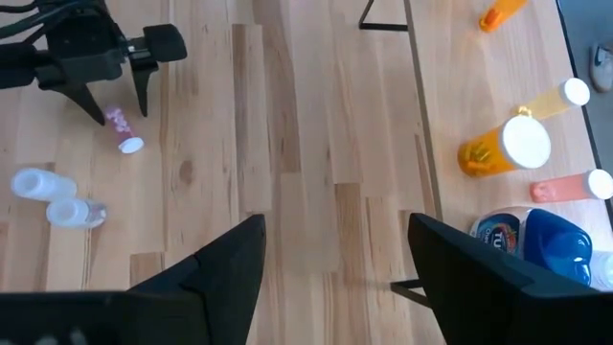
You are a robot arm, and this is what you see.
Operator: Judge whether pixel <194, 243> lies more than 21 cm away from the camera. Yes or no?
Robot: yes
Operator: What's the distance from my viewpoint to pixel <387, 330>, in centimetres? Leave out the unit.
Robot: 41.7
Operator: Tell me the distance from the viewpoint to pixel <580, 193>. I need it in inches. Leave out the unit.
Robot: 10.7
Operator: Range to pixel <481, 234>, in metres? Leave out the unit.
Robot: 0.275
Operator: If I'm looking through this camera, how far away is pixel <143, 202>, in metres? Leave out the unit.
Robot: 0.390
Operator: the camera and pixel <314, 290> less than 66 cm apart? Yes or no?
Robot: yes
